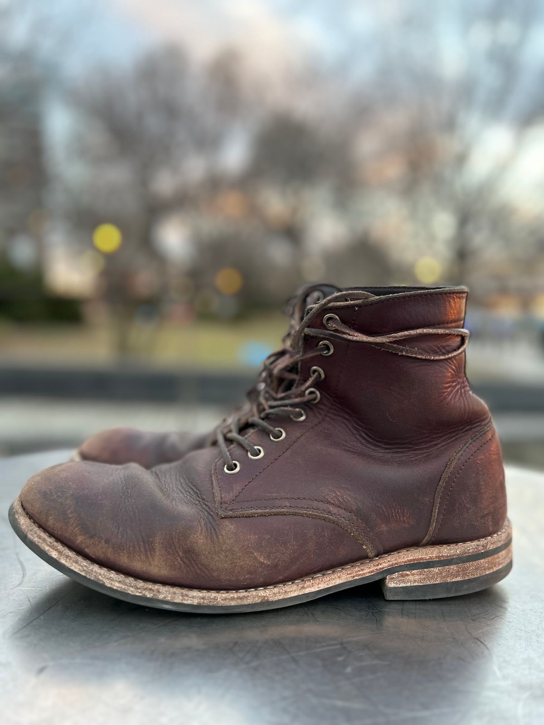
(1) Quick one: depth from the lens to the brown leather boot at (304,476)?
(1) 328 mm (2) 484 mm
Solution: (2) 484 mm
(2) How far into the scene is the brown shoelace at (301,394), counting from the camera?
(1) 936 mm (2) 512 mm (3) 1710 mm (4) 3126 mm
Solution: (2) 512 mm
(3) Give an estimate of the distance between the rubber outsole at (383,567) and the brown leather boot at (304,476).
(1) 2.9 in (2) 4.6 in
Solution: (1) 2.9 in
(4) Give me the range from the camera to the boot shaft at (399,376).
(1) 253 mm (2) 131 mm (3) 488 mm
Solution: (3) 488 mm
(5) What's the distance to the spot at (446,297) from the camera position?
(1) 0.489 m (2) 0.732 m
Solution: (1) 0.489 m
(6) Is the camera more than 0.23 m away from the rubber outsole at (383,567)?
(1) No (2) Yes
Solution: (2) Yes
